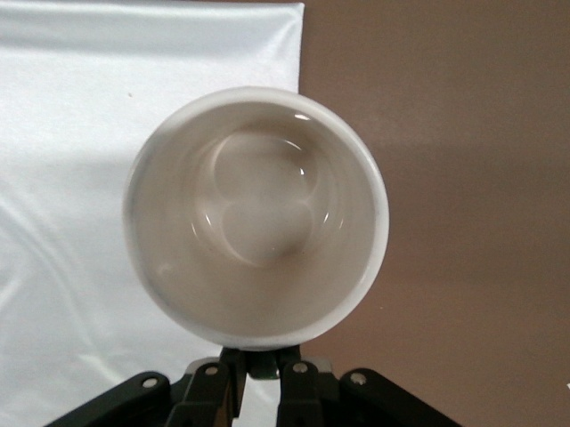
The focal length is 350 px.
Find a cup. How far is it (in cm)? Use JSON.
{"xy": [256, 202], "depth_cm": 20.3}
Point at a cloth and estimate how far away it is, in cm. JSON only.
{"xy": [93, 73], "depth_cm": 29.7}
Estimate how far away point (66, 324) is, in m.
0.340
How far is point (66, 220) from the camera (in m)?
0.322
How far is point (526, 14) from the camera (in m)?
0.296
